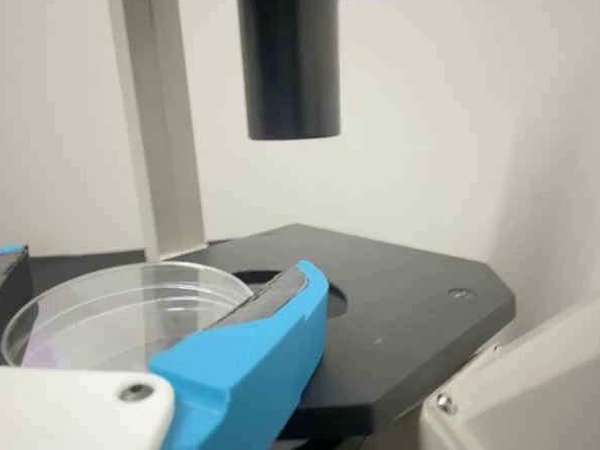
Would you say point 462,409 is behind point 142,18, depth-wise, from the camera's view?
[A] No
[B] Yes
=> [A]
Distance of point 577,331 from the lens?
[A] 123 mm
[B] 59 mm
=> [A]
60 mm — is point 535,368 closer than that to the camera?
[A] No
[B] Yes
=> [A]
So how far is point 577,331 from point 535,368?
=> 16 mm
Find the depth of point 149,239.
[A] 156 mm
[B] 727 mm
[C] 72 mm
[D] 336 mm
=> [D]
